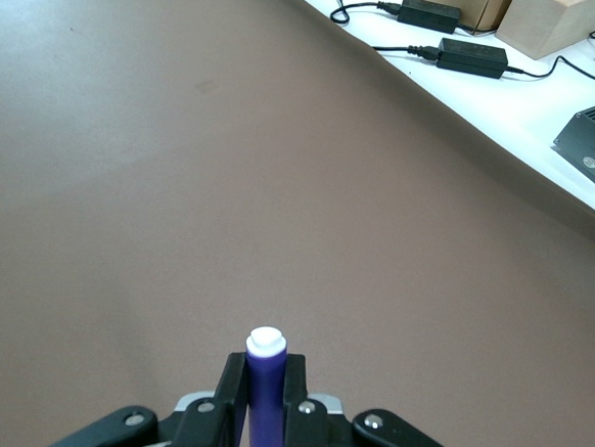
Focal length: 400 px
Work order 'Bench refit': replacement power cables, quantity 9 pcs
Prompt: Figure out whether the cardboard box seen at (x=558, y=15) or pixel (x=579, y=425) is nearer the camera.
Response: Pixel (x=579, y=425)

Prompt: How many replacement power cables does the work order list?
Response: 9 pcs

Prompt: How far away from the viewer does pixel (x=272, y=314) sit? No need to be exact.
Response: About 35 cm

Prompt: Give me the range from the camera to the purple pen seen at (x=265, y=384). No need to be exact.
Response: About 15 cm

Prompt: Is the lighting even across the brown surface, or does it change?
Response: It changes, with a paler sheen toward the upper left.

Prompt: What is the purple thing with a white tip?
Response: It looks like a marker or pen held in the gripper.

Prompt: From the camera, how far is pixel (x=242, y=369)? No need to be exact.
Response: About 15 cm

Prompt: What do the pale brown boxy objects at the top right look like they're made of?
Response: Cardboard, by the look of it

